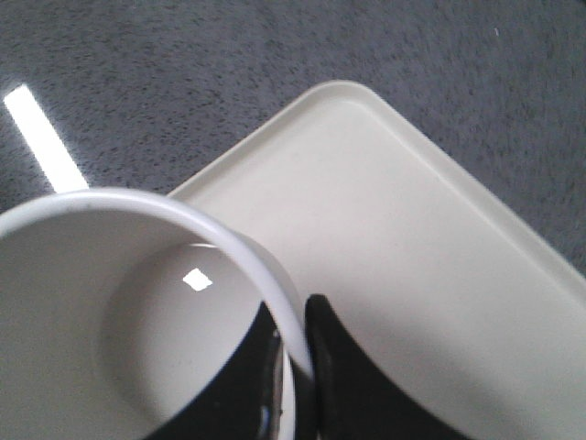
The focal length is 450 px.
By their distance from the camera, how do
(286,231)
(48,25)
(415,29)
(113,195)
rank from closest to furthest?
(113,195)
(286,231)
(415,29)
(48,25)

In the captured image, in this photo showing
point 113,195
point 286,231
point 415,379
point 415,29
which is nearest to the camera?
point 113,195

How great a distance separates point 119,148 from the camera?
34.2cm

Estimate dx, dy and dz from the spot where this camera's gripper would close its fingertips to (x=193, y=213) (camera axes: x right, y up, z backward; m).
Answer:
(-0.024, 0.031, 0.014)

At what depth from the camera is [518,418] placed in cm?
22.8

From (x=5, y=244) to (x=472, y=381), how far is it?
0.733 feet

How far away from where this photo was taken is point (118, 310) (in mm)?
159

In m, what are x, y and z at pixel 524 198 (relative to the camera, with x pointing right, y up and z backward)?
(0.139, 0.007, -0.276)

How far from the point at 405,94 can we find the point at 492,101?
2.28 inches

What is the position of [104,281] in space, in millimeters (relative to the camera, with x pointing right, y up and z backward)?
(-64, -24, -152)

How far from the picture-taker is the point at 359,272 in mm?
272

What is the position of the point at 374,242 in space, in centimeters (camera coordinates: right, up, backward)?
(4.9, -2.0, -27.8)

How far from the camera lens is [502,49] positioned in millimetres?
325

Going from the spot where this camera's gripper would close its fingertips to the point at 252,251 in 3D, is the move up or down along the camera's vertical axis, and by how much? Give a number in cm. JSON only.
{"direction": "up", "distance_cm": 2.3}

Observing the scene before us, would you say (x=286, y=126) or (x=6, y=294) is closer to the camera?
(x=6, y=294)

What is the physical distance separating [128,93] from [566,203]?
1.064ft

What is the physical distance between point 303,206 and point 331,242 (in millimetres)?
32

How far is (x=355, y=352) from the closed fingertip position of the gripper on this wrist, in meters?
0.033

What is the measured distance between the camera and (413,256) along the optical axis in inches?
10.64

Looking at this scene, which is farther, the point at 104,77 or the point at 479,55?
the point at 104,77

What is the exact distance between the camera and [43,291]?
0.131m

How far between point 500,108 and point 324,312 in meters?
0.257

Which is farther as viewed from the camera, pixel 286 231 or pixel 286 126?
pixel 286 126

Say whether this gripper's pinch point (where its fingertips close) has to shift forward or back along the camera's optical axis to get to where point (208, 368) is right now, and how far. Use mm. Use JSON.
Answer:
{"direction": "forward", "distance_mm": 52}

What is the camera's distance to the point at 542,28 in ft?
1.074

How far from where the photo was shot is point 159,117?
34.9 centimetres

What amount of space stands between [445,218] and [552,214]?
0.061m
